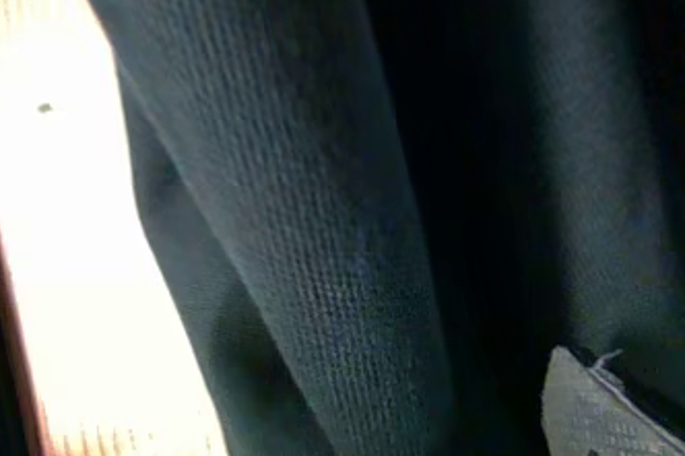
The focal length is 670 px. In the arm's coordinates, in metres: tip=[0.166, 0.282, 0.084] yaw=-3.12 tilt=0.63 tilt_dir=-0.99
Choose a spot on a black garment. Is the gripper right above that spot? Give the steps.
Black garment: pixel (514, 23)
Where the gripper would land: (288, 382)
Offset right in the picture ≈ 0.036 m
Offset up in the picture ≈ 0.076 m
Picture right, in the arm's axes = (cos(yaw), sin(yaw)) = (cos(-3.12), sin(-3.12)) = (-1.000, -0.022)
Picture up, in the arm's axes = (-sin(yaw), cos(yaw)) = (0.022, -1.000)
Move = offset right * picture right + offset up * picture up = 0.036 * (-1.000, -0.022) + 0.076 * (0.022, -1.000) = (-0.034, -0.077) m
New position = tip + move = (0.166, 0.282) + (-0.034, -0.077) = (0.132, 0.205) m
Distance to move = sqrt((-0.034)^2 + (-0.077)^2) = 0.084 m
Lined up (within 0.02 m)? 0.084 >= 0.02, so no
